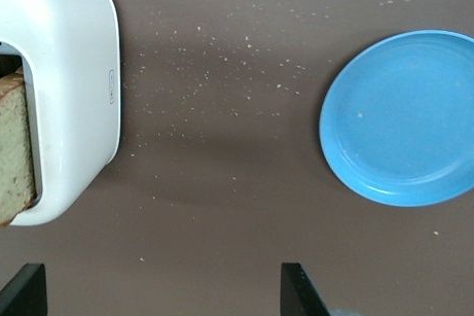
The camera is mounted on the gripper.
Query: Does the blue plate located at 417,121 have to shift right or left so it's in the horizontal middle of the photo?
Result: left
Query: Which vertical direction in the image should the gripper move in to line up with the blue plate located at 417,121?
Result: up
